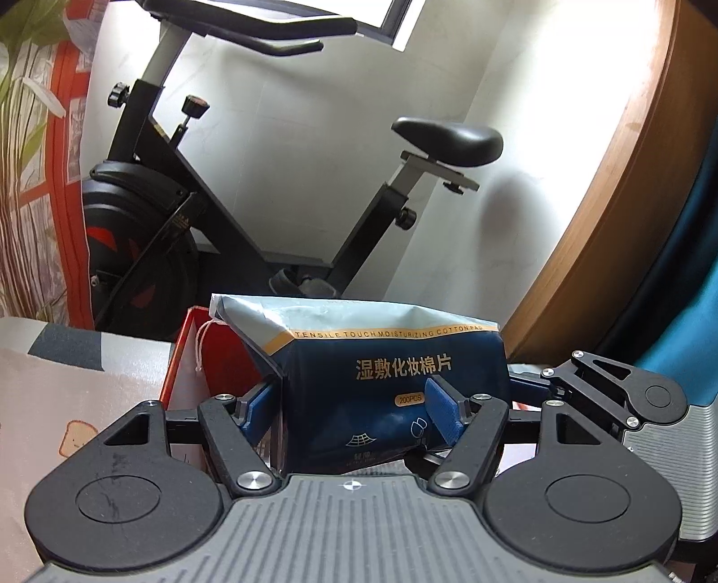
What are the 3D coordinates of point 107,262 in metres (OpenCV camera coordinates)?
(-0.573, -0.091, 0.625)

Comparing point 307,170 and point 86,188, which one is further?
point 307,170

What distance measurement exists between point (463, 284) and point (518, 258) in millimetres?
194

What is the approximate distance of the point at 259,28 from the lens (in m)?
0.304

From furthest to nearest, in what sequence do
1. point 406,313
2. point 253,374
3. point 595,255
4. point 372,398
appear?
point 595,255
point 253,374
point 406,313
point 372,398

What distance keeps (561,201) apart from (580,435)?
2.114 feet

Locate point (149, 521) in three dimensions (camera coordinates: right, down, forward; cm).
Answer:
(-3.5, 3.8, 4.0)

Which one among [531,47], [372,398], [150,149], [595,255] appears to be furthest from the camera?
[531,47]

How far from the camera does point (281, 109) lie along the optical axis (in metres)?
0.790

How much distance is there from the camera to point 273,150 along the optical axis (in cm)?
85.7

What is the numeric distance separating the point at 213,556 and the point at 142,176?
71.3 cm

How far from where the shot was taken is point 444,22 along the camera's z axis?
2.276 ft

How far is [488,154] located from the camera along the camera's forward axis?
59.6 centimetres

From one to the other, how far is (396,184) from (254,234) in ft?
1.651

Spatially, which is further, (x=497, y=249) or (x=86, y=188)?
(x=497, y=249)

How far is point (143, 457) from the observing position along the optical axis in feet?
0.186

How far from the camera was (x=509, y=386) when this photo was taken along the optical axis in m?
0.158

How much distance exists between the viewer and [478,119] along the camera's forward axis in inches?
32.66

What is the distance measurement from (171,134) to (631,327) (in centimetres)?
132.2

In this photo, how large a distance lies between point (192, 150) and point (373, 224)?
56.4 centimetres

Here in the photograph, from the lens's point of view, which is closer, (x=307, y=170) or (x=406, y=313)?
(x=406, y=313)

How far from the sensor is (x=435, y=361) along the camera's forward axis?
142mm

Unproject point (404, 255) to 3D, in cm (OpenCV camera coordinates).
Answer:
(18.0, -15.9, 116.5)
